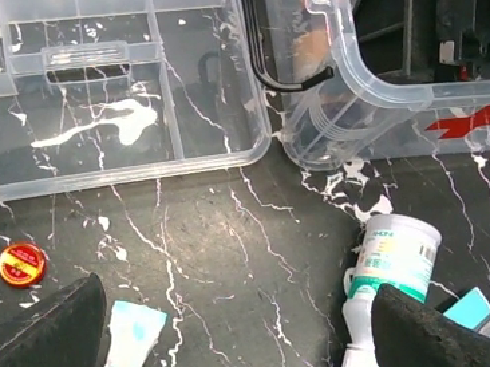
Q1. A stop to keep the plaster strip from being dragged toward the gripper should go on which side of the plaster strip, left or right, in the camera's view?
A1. Right.

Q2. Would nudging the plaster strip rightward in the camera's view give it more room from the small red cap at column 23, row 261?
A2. Yes.

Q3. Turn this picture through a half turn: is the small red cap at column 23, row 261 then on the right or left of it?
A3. Right.

